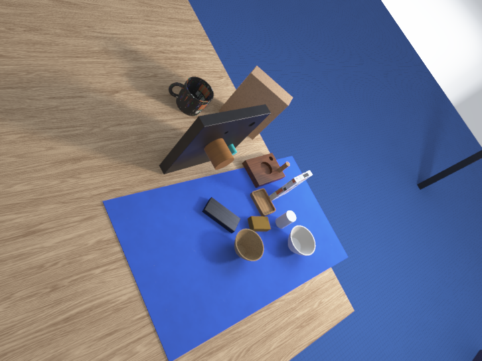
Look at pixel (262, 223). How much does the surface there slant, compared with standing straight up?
90°
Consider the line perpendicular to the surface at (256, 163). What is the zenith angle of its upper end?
0°
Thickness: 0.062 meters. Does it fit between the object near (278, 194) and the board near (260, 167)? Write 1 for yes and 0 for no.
0
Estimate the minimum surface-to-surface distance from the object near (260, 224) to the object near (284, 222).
0.037 meters
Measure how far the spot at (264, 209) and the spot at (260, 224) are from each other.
0.067 meters
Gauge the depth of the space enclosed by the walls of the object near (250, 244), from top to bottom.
0.041 meters
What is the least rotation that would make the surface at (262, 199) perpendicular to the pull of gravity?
1°
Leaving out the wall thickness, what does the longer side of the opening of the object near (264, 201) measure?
0.067 meters
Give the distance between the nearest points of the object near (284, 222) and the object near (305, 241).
0.012 meters
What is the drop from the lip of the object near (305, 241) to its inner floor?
0.036 meters
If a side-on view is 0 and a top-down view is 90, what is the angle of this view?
45°
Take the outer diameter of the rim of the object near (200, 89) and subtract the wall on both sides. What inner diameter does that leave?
0.080 meters
